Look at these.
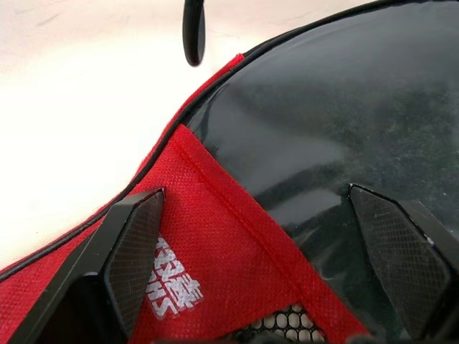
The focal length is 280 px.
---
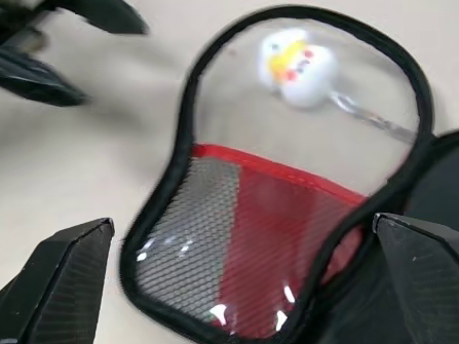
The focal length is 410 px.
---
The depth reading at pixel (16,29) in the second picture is 9.7 inches.
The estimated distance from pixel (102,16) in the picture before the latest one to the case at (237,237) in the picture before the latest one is 6.9 inches.
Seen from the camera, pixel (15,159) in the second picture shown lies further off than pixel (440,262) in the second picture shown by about 9.7 inches.
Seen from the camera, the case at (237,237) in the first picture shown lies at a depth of 3.8 inches.
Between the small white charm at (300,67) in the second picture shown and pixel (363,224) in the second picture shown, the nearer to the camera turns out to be pixel (363,224) in the second picture shown.
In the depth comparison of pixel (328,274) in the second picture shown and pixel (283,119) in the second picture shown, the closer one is pixel (328,274) in the second picture shown.
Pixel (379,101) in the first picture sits 4.6 inches from the camera.
